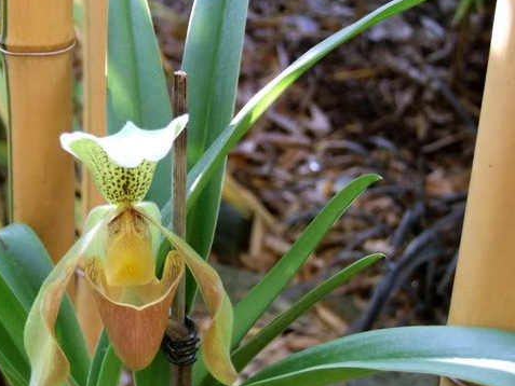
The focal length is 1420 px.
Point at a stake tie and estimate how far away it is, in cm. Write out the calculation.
Location: (180, 342)
Edge pixels: (180, 366), (185, 316)
Apparent size = sqrt((185 - 180)^2 + (366 - 316)^2) = 50 px
Actual size ≈ 2.3 cm
Distance = focal length * actual size / apparent size = 1420 * 2.3 / 50 = 65.3 cm
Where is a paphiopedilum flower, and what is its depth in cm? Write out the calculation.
Location: (126, 264)
Edge pixels: (122, 361), (133, 124)
Apparent size = sqrt((133 - 122)^2 + (361 - 124)^2) = 237 px
Actual size ≈ 10.5 cm
Distance = focal length * actual size / apparent size = 1420 * 10.5 / 237 = 62.9 cm
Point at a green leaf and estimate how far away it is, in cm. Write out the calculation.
Location: (289, 265)
Edge pixels: (194, 384), (365, 175)
Apparent size = sqrt((365 - 194)^2 + (384 - 175)^2) = 270 px
Actual size ≈ 13.4 cm
Distance = focal length * actual size / apparent size = 1420 * 13.4 / 270 = 70.5 cm
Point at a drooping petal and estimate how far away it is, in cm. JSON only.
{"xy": [49, 312], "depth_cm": 61.0}
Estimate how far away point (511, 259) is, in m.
0.636
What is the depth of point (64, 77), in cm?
75.2
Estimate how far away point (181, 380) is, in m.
0.681
